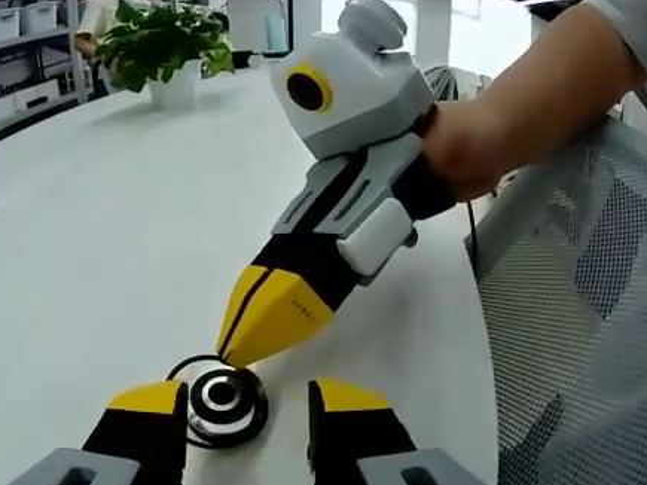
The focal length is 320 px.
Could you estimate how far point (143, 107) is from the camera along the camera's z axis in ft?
2.347

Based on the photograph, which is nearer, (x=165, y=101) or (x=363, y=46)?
(x=363, y=46)

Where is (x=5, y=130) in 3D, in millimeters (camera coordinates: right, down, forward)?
(-2210, -830, 1249)

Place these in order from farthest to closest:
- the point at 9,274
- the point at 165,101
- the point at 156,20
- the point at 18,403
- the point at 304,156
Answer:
the point at 165,101, the point at 156,20, the point at 304,156, the point at 9,274, the point at 18,403

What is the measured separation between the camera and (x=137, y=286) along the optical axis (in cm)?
20.4

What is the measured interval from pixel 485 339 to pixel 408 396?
8.3cm

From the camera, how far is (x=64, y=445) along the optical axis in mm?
97

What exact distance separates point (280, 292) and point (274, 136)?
444 mm

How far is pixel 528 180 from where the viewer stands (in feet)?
0.842

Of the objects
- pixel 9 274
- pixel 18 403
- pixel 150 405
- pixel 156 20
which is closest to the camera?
pixel 150 405

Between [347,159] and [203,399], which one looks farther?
[347,159]

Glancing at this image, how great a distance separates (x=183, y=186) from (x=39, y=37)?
82.89 inches

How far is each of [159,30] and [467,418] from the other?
2.739ft

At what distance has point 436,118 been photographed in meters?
0.163

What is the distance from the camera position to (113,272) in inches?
8.30

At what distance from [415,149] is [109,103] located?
111.6cm

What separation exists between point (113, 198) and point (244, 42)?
5.227 metres

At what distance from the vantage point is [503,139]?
0.562ft

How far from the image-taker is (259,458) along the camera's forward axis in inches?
4.95

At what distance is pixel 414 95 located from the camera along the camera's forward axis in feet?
0.475

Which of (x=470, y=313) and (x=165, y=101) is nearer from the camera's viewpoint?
(x=470, y=313)

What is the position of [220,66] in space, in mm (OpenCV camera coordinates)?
(-240, -447, 671)

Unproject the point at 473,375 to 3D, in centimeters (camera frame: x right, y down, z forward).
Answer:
(10.4, 8.7, 18.0)
